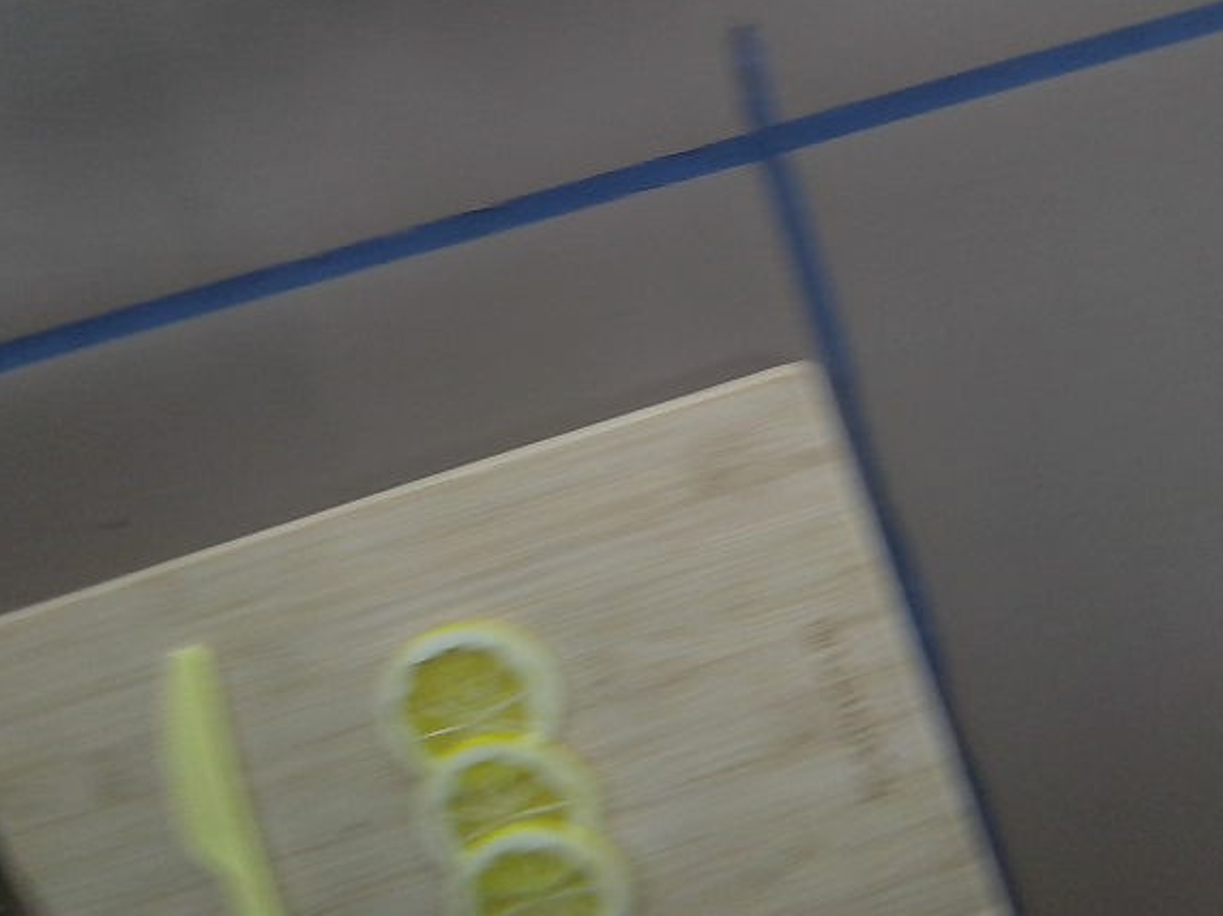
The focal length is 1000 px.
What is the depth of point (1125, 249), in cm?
35.5
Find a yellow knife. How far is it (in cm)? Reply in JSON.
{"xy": [204, 781], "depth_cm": 33.9}
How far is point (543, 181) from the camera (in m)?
0.349
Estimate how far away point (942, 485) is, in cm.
36.2
